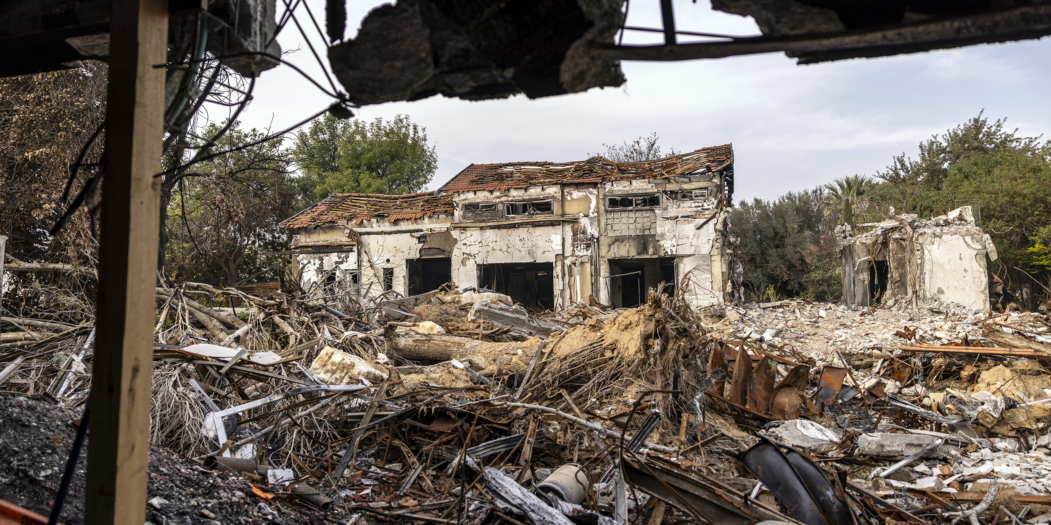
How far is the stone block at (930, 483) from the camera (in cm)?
444.1
